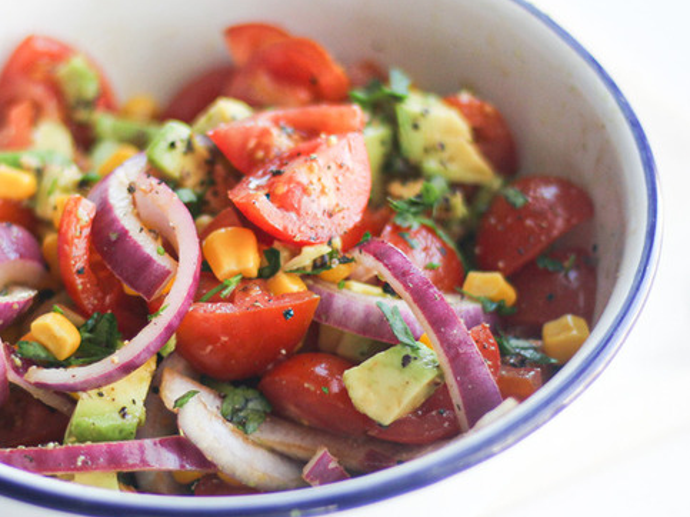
camera-nearest of the onion slice with purple edge at (106,456) and the red tomato at (282,132)	onion slice with purple edge
depth reading for the cherry tomato half at (245,330) (m)	0.235
the sliced red onion at (297,434) camera distance (m)	0.234
